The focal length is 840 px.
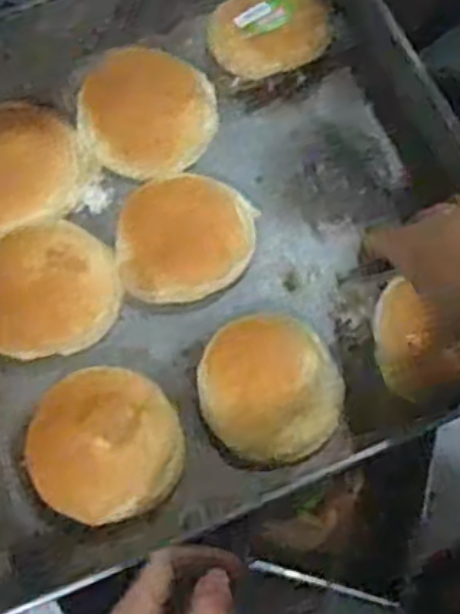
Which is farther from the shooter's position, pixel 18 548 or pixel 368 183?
pixel 368 183

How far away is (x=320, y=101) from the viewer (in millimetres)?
641

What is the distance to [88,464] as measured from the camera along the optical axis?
52.3 cm

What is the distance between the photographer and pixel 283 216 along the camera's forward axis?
0.631 m

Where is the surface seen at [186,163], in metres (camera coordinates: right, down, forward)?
(-0.032, -0.107, 0.623)

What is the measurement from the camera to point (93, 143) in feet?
2.082

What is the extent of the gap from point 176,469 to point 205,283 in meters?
0.126

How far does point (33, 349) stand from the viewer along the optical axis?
583 mm

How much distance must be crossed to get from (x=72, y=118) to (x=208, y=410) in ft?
0.825

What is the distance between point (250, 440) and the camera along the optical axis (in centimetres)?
55.3

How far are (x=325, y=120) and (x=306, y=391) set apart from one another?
0.214 meters

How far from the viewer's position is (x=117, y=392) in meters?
0.532

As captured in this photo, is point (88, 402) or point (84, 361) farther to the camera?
point (84, 361)

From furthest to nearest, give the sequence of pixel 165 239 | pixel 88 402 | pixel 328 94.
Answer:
pixel 328 94, pixel 165 239, pixel 88 402

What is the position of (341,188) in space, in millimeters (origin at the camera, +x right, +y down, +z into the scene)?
(84, -91, 638)

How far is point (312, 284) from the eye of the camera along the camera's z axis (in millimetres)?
601

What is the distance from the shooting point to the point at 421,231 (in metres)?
0.452

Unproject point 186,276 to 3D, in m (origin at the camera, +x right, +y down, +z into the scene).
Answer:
(-0.030, -0.022, 0.581)

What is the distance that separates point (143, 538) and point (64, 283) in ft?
0.580

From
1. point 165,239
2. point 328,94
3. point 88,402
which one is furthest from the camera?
point 328,94

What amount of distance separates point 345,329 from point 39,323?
212 millimetres

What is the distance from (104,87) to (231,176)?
12.1 centimetres

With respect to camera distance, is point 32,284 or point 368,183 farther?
point 368,183
